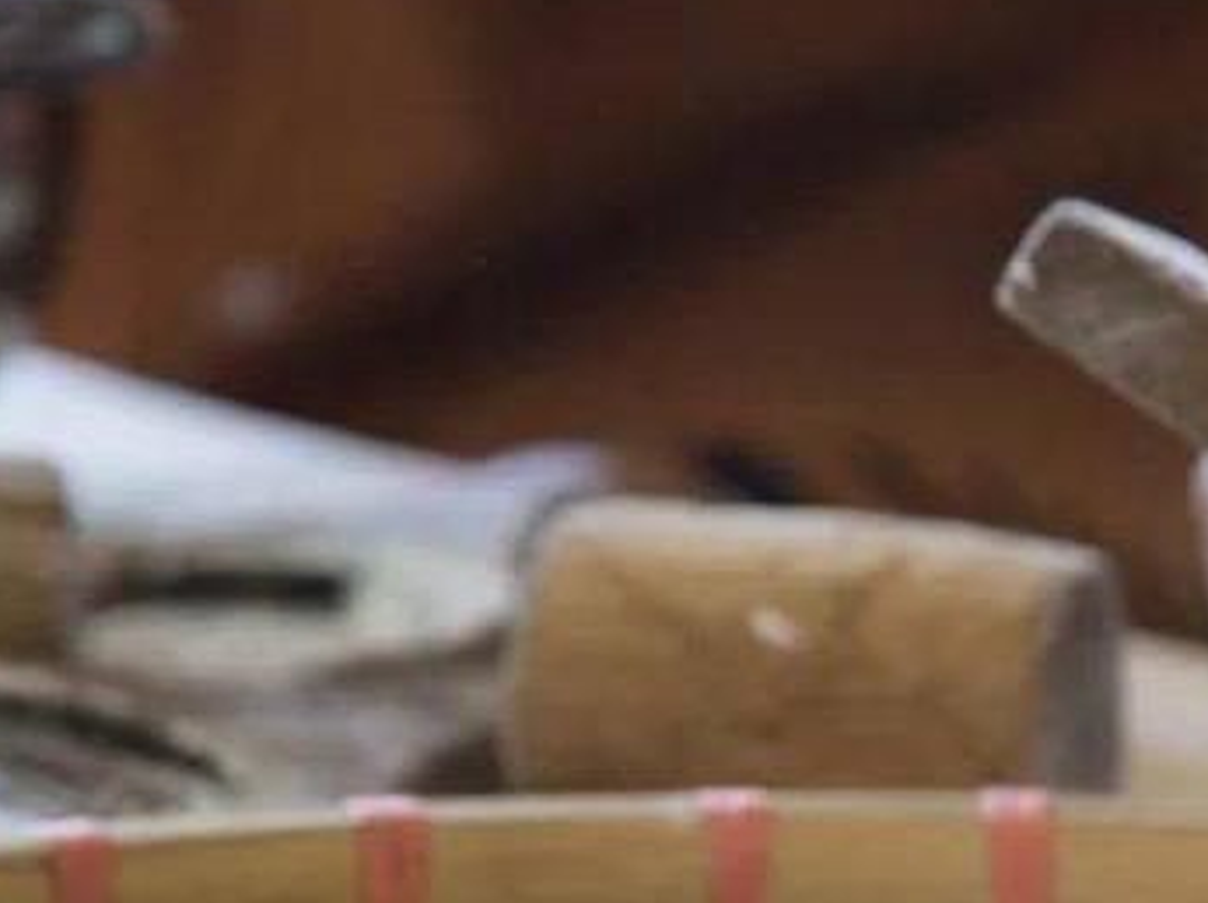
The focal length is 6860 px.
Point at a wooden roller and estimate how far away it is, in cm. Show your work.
Position in the image: (810, 649)
Edge pixels: (509, 649), (1118, 656)
Span in pixels = sqrt((1118 - 509)**2 + (656 - 649)**2) = 609 px
Real span ~ 9.4 cm
Distance = focal length * real span / span in pixels = 6860 * 9.4 / 609 = 105.9 cm
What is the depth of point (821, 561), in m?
1.061
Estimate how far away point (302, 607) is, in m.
1.151
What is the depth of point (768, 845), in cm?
95.4
